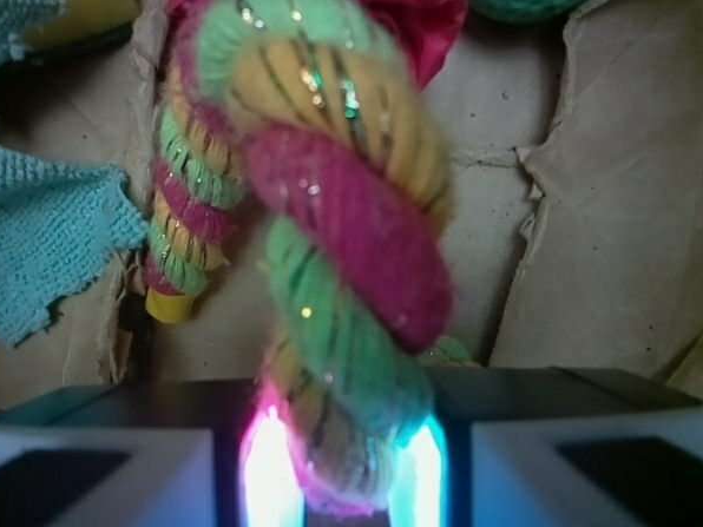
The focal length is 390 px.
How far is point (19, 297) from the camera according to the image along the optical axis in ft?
0.313

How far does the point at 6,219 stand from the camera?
0.094 metres

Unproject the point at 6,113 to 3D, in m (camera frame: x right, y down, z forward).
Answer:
(-0.093, -0.041, 0.092)

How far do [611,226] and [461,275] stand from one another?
0.045 m

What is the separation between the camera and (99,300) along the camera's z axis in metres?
0.098

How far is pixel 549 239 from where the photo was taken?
0.111m

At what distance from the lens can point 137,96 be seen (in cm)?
9.3

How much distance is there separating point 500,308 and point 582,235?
1.21 inches

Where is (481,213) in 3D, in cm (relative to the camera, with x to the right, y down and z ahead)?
(3.6, -1.4, 11.0)

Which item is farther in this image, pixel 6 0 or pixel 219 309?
pixel 219 309

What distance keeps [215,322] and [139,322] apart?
2.1 cm

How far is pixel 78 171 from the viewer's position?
8.7cm

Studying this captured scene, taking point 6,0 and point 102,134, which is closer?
point 6,0

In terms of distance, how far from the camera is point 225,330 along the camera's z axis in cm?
11.0

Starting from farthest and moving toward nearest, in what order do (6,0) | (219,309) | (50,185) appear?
(219,309) > (50,185) > (6,0)

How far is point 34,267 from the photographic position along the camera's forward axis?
96 millimetres

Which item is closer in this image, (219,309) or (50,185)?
(50,185)

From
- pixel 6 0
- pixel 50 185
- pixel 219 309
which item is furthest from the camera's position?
pixel 219 309

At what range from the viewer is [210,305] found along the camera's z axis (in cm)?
10.9

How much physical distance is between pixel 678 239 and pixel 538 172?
0.050m

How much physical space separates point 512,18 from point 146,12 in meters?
0.086

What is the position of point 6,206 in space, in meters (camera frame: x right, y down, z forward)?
(-0.092, -0.015, 0.092)
